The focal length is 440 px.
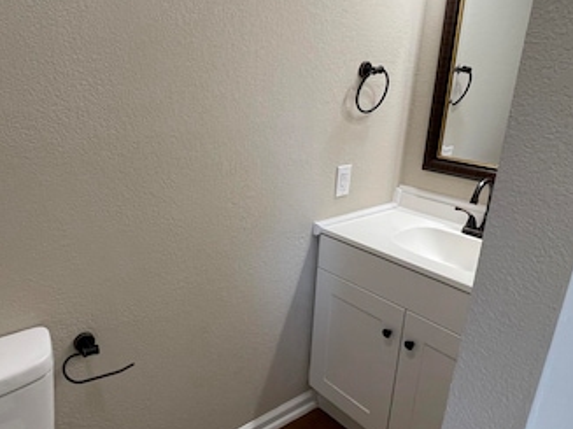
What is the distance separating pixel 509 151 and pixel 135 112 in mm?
835

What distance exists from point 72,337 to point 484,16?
1676mm

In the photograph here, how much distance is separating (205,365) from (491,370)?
1.00 m

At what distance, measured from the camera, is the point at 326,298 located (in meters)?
1.68

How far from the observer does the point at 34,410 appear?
3.10 ft

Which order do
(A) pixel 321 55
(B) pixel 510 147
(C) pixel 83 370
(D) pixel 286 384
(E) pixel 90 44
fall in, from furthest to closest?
(D) pixel 286 384, (A) pixel 321 55, (C) pixel 83 370, (E) pixel 90 44, (B) pixel 510 147

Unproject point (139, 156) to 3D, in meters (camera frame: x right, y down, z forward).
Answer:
(-0.39, -0.15, 1.12)

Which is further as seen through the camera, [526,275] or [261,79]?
[261,79]

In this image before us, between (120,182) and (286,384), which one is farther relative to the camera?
(286,384)

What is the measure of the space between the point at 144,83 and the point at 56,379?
2.66 feet

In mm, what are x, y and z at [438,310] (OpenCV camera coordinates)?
(434, 285, 1330)

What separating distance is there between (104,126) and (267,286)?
0.79 metres

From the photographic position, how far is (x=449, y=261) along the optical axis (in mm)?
1667

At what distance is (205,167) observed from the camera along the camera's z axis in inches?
49.6

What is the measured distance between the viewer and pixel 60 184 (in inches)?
39.8

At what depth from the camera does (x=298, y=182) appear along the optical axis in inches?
60.5

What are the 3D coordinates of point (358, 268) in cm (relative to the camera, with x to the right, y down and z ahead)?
(23, 19, 153)

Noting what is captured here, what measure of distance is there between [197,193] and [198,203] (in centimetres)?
3

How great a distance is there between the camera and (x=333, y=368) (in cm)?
172

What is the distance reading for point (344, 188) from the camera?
171 centimetres

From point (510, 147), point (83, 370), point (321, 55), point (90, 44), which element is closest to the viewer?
point (510, 147)

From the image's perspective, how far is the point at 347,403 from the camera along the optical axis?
1692 millimetres

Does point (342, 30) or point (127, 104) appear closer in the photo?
point (127, 104)
